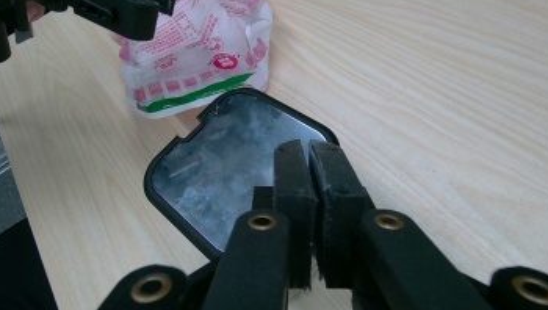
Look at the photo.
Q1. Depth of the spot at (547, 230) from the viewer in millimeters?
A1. The camera is 188 millimetres from the spot at (547, 230).

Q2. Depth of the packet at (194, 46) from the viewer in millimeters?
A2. The camera is 294 millimetres from the packet at (194, 46).

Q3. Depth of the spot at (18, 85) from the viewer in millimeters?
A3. The camera is 361 millimetres from the spot at (18, 85).

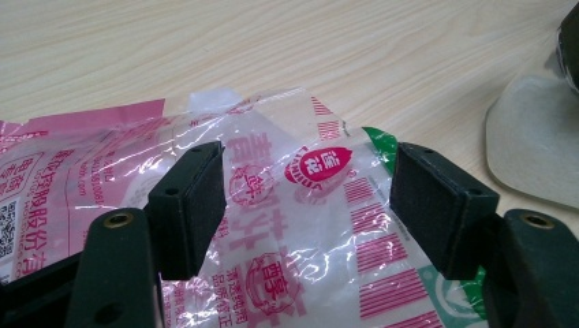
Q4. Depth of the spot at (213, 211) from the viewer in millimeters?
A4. The camera is 89 millimetres from the spot at (213, 211).

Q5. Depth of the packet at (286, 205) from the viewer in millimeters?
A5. The camera is 117 millimetres from the packet at (286, 205).

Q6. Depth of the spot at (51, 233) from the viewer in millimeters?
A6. The camera is 106 millimetres from the spot at (51, 233).

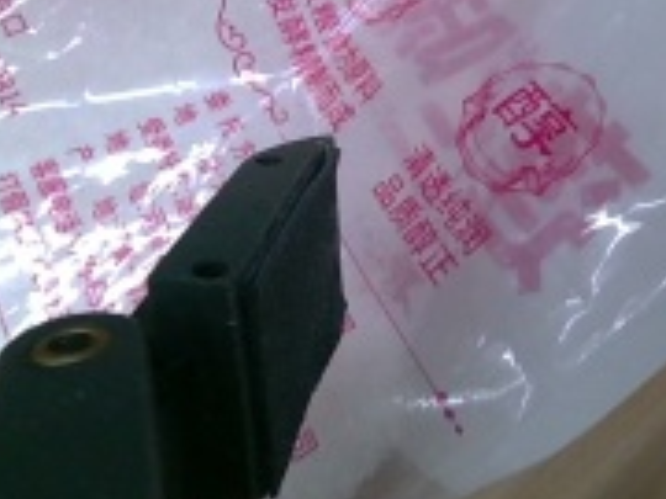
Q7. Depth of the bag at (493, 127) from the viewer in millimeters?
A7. The camera is 101 millimetres from the bag at (493, 127).

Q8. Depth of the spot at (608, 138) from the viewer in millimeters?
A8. The camera is 93 millimetres from the spot at (608, 138).

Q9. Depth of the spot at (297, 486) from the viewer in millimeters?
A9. The camera is 98 millimetres from the spot at (297, 486).

